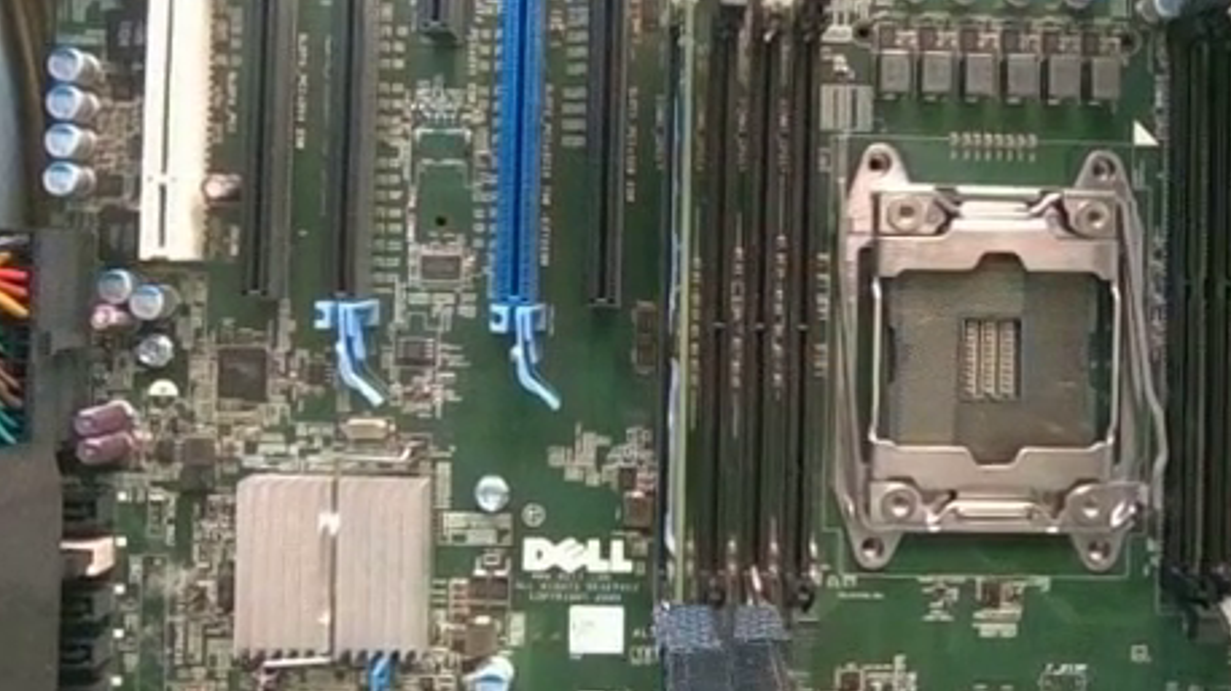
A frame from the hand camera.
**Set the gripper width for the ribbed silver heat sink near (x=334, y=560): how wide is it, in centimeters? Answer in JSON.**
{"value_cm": 4.5}

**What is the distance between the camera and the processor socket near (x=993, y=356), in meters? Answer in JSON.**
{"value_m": 0.260}

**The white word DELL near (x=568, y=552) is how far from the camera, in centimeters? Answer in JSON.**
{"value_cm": 25.9}

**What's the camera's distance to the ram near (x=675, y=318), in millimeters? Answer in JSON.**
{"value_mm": 257}

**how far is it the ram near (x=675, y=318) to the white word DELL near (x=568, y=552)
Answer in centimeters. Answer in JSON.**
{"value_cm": 6.3}

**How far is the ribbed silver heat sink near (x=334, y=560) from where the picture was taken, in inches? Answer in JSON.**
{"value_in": 9.9}

